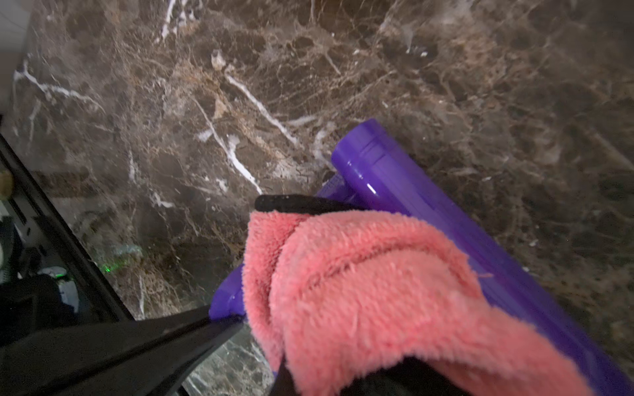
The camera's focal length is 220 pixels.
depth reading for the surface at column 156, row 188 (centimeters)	20.2
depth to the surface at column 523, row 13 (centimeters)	11.3
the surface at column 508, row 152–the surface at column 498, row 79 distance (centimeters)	3.7
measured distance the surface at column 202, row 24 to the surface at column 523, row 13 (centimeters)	21.6
